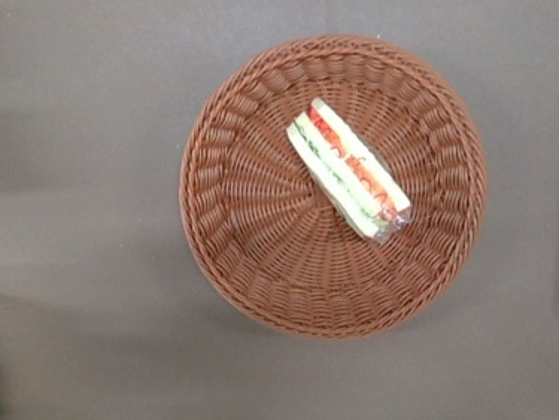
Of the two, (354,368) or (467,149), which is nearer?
(467,149)

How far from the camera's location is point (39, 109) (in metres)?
0.605

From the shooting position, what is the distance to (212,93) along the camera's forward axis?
0.598 m

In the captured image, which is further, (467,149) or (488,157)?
(488,157)

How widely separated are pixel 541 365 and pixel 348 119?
0.354 metres

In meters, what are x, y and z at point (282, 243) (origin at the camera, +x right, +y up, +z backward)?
(0.003, -0.036, -0.610)

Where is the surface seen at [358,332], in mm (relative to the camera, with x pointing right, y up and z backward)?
(80, -126, -581)

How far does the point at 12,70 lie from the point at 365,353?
1.572ft

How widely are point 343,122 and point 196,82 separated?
0.530 ft

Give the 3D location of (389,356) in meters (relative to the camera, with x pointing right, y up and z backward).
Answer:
(0.125, -0.166, -0.641)

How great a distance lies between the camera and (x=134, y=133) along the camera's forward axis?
0.607 m

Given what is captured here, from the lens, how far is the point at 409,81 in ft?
1.790

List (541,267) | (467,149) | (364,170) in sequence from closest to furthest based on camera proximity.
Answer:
(364,170)
(467,149)
(541,267)

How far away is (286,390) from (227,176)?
25.6 centimetres

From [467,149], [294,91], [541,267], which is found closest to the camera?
[467,149]

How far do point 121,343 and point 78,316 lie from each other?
5.7 cm

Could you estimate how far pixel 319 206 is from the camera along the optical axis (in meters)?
0.601

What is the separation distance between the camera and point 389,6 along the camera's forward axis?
1.902 ft

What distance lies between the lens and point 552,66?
58.5 cm

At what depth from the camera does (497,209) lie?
2.001ft

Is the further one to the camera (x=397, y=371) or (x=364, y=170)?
(x=397, y=371)

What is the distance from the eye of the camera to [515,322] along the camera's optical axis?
0.630 metres

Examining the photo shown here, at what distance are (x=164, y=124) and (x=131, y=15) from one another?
0.109 m
